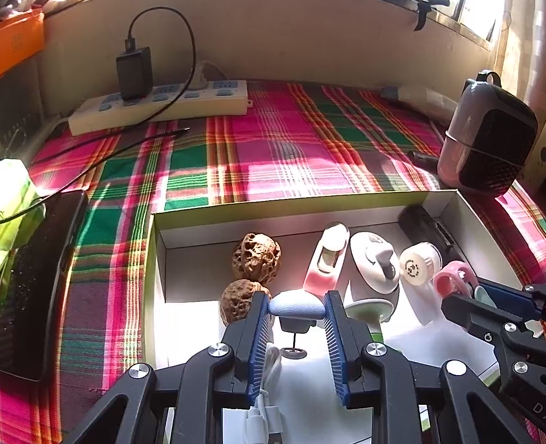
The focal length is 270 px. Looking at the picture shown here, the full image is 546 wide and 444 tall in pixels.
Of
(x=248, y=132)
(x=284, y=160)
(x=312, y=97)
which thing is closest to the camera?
(x=284, y=160)

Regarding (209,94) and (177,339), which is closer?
(177,339)

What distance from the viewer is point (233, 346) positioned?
0.081 m

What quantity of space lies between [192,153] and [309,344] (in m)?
0.203

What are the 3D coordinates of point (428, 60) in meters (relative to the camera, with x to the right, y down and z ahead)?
(0.313, -0.342, 0.405)

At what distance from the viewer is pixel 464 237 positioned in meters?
0.186

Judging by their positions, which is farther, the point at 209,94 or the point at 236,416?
the point at 209,94

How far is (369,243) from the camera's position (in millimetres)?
160

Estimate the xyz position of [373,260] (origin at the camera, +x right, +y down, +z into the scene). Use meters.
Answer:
(0.060, 0.023, 0.152)

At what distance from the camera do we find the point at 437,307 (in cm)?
15.4

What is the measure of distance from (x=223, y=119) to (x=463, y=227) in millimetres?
283

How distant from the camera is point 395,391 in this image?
0.055 metres

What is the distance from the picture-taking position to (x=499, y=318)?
0.299 ft

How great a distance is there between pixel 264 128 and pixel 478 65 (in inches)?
22.52

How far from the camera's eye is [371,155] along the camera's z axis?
27.4 centimetres

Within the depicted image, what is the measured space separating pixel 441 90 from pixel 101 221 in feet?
2.133

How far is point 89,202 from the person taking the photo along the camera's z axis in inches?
7.70

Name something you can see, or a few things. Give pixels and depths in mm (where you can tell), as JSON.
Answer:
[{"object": "white round gadget", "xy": [376, 259], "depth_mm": 152}, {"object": "black phone", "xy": [33, 283]}, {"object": "white shallow box", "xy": [484, 248], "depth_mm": 165}, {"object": "pink clip", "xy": [328, 257], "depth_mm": 153}, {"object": "black charger", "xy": [135, 75], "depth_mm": 266}, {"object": "white USB cable", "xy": [264, 425]}]
